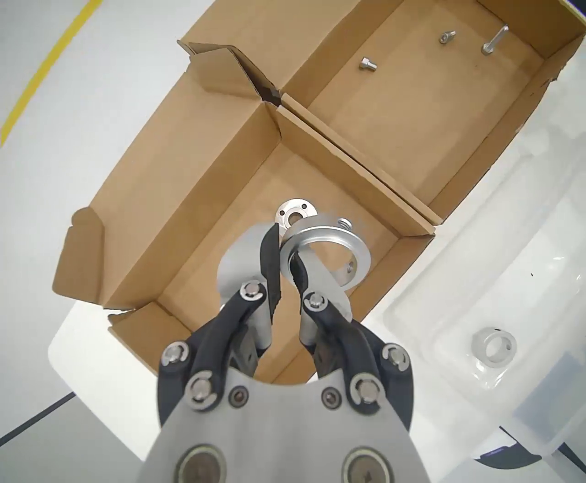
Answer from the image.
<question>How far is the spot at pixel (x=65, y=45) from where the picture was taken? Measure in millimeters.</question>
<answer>The depth of the spot at pixel (x=65, y=45) is 1072 mm.</answer>
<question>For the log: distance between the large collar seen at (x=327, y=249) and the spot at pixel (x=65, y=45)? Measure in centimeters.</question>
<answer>Going straight from the large collar seen at (x=327, y=249) to the spot at pixel (x=65, y=45) covers 191.3 cm.</answer>
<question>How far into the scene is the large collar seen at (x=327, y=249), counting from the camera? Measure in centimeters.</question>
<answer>The range from the camera to the large collar seen at (x=327, y=249) is 28.6 cm.</answer>
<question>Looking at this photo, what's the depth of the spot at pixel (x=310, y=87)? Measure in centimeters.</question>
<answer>The spot at pixel (x=310, y=87) has a depth from the camera of 26.1 cm.</answer>
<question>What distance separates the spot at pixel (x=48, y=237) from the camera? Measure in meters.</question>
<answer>The z-distance from the camera to the spot at pixel (x=48, y=237) is 1.132 m.</answer>
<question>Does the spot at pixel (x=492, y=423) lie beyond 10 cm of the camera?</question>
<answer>yes</answer>
